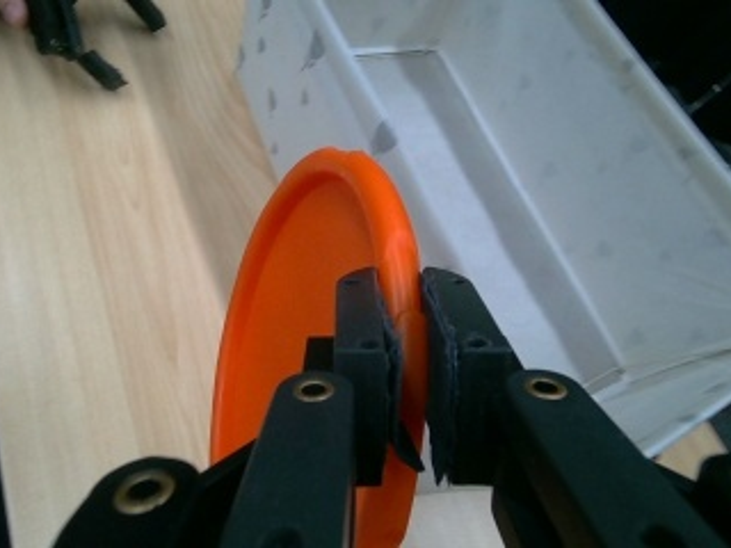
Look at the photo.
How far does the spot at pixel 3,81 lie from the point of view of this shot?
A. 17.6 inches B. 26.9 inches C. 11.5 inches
A.
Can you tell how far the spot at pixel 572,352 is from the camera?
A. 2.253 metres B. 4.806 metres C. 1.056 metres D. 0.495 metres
D.
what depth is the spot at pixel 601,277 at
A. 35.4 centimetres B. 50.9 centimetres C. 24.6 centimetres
B.
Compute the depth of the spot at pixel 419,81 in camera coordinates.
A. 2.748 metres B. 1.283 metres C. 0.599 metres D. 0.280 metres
C.
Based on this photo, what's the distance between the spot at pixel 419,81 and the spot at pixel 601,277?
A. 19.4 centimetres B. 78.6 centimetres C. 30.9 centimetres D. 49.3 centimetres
C.
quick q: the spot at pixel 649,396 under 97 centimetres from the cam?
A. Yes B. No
A.
